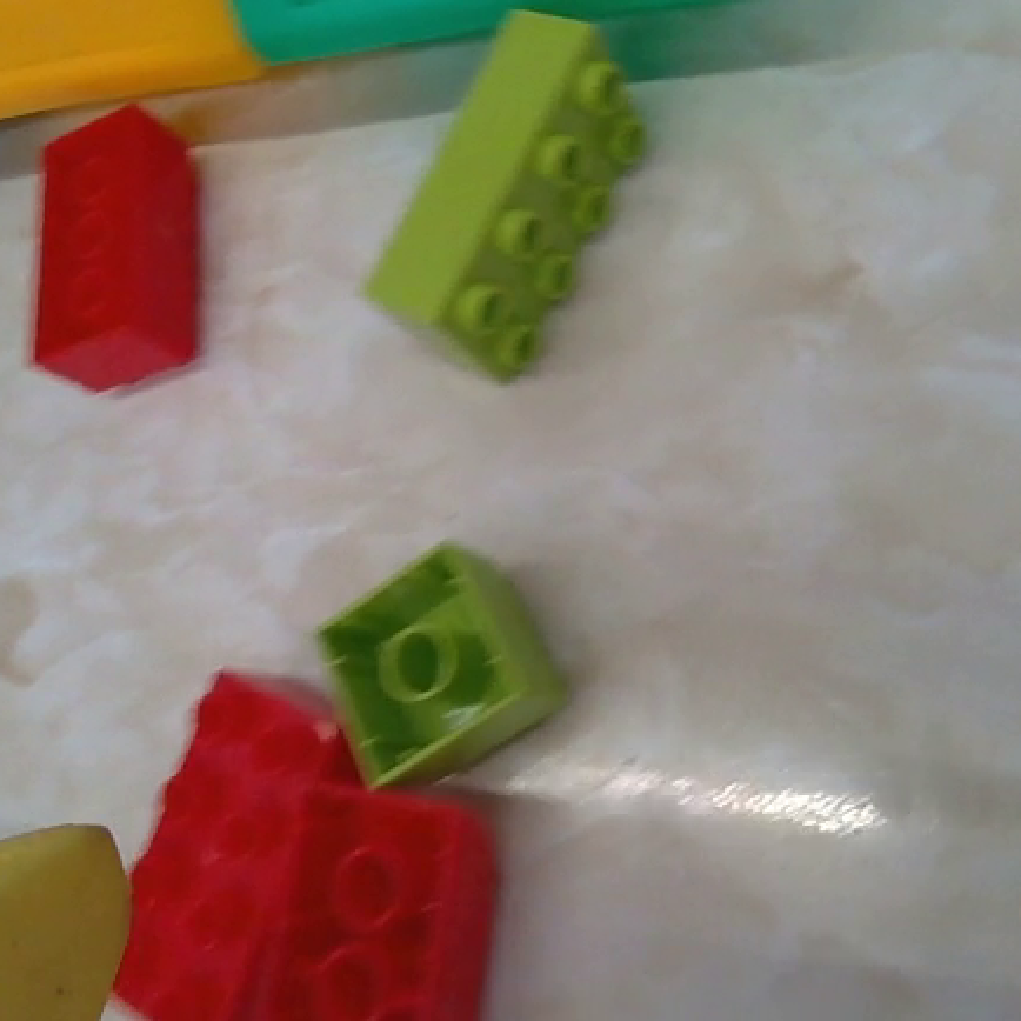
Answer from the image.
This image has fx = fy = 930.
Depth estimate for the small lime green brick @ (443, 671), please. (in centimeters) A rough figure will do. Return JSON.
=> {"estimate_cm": 17}
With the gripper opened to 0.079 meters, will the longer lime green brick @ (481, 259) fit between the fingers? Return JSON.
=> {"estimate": true}
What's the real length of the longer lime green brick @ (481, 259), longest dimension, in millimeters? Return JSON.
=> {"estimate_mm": 64}
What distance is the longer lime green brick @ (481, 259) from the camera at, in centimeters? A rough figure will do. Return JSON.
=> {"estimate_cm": 17}
